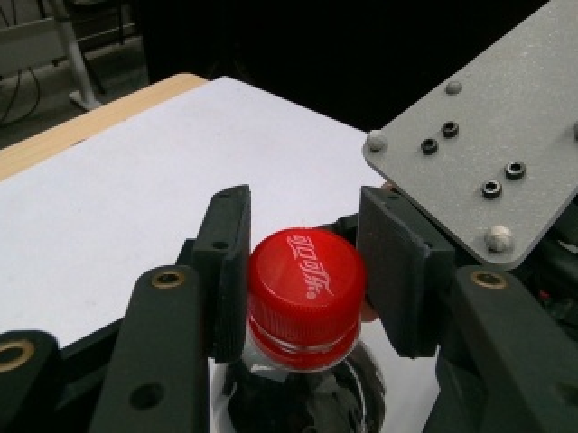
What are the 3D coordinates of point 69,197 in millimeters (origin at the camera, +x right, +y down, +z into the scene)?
(-239, -21, 418)

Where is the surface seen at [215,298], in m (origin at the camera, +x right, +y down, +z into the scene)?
(-0.015, 0.017, 0.080)

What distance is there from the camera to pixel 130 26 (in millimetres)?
2172

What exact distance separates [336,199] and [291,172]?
6.8 centimetres

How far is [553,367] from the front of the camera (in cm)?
5.4

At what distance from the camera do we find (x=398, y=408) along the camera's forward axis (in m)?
0.284

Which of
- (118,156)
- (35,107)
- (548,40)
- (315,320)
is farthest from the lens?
(35,107)

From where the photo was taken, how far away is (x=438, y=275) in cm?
7.8

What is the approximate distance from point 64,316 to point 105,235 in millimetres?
92

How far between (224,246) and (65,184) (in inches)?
16.73

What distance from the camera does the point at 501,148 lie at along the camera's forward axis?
100mm

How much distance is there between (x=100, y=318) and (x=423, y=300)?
30.8cm

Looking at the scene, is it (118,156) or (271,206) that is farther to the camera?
(118,156)

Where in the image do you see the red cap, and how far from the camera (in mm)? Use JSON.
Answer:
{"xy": [306, 278], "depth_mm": 92}

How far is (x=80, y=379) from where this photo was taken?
0.216 ft

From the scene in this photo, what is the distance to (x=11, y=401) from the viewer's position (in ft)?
0.160

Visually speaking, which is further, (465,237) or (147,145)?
(147,145)

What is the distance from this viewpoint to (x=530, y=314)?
6.4 cm
